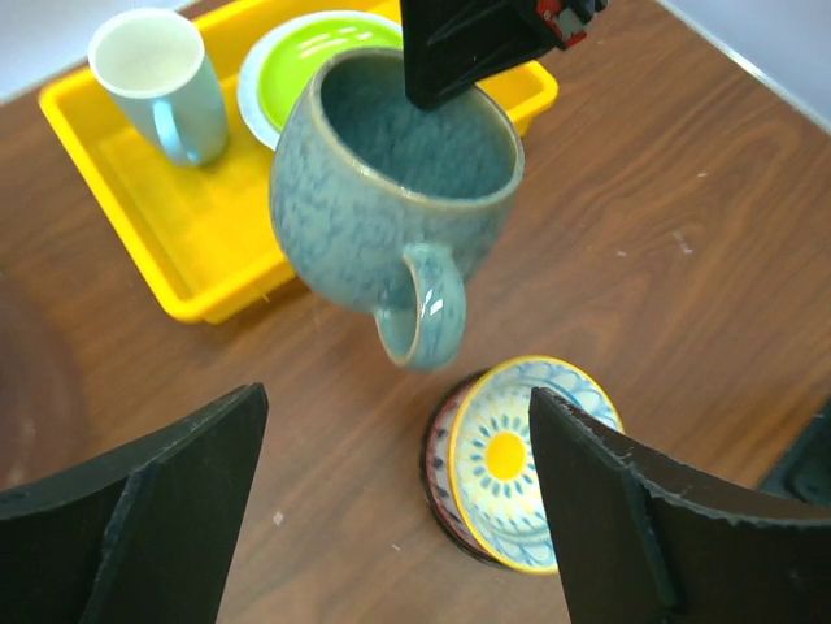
Input: In the wrist camera's frame, what's the left/right, up/down and forward/back translation from the lime-green plate @ column 327, row 33 to the yellow tray @ column 191, row 226? Roughly is fine.
Output: Left 11 cm, then down 19 cm, then back 3 cm.
Input: Does the mug @ column 391, row 194 lie within 6 cm of the gripper's fingertips in a direct line? (Y/N)
Output: N.
